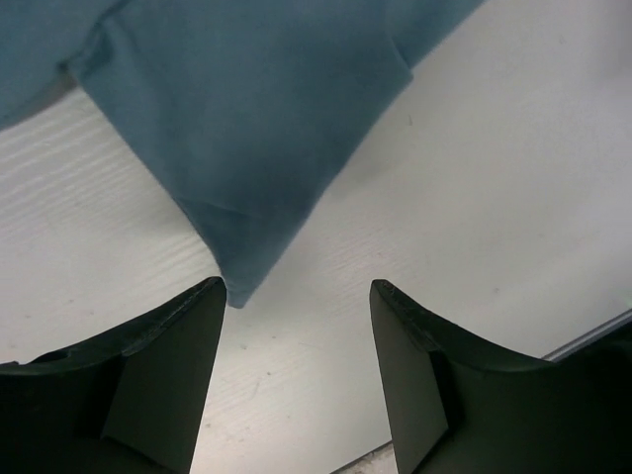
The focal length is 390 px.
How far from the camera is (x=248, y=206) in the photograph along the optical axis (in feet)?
0.522

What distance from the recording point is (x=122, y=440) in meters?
0.071

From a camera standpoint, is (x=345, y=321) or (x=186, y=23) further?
(x=345, y=321)

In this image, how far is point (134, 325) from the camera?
0.310 ft

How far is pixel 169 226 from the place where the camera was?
0.524 feet

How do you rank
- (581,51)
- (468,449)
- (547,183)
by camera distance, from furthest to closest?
(547,183) → (581,51) → (468,449)

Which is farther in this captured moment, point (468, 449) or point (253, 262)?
point (253, 262)

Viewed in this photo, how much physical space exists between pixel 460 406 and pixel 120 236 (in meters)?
0.142

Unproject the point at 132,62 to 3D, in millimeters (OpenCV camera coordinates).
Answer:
(-60, -57, 126)

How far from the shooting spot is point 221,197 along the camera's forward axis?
0.504 feet

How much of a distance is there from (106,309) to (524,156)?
215 mm

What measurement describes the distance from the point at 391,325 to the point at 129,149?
112 millimetres

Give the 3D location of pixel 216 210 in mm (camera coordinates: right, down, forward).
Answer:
(-40, -11, 155)

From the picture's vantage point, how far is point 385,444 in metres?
0.285

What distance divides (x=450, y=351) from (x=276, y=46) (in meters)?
0.116

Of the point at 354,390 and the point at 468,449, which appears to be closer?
the point at 468,449

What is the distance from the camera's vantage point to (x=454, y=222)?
0.205 m

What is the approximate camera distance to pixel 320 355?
0.221 m

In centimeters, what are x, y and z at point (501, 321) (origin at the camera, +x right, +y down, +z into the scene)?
(12.4, 5.6, 25.6)

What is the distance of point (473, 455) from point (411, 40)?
0.144 metres

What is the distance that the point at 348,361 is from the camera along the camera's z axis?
0.754 feet

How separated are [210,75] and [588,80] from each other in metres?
0.180

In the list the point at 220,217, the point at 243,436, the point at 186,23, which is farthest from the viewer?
the point at 243,436
